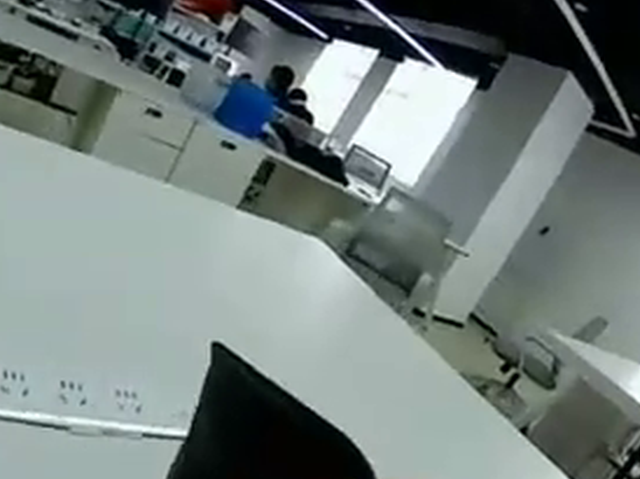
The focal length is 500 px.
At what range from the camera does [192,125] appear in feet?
7.032

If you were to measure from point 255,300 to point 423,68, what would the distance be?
5.658 m

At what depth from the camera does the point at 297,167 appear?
2.552m

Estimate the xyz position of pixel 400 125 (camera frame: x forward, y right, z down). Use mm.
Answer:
(5713, 938, -1372)

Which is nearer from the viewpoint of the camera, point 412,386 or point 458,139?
point 412,386

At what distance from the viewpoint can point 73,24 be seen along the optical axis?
4412 mm

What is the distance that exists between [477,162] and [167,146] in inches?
119.01

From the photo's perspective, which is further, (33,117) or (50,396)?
(33,117)

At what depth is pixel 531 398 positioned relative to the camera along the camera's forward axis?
2282 millimetres

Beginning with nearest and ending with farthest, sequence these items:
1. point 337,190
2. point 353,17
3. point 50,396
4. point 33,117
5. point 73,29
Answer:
point 50,396 → point 337,190 → point 33,117 → point 73,29 → point 353,17

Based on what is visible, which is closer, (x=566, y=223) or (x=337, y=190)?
(x=337, y=190)

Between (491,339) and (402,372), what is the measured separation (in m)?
4.207

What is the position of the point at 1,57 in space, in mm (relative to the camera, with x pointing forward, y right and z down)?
(3566, -2911, -1695)

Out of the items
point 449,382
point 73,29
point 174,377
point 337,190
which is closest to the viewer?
point 174,377

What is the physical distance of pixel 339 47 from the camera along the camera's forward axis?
5.912m

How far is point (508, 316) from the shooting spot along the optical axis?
475.4 cm

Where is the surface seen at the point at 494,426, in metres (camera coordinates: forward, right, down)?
(0.612, 0.237, 0.255)

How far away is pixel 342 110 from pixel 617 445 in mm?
4853

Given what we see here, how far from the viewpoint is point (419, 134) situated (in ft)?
18.125

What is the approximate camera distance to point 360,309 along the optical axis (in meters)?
0.790

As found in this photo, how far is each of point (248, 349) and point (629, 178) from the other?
496.2 centimetres

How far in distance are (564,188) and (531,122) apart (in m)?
1.144

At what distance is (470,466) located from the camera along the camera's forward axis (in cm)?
47.3
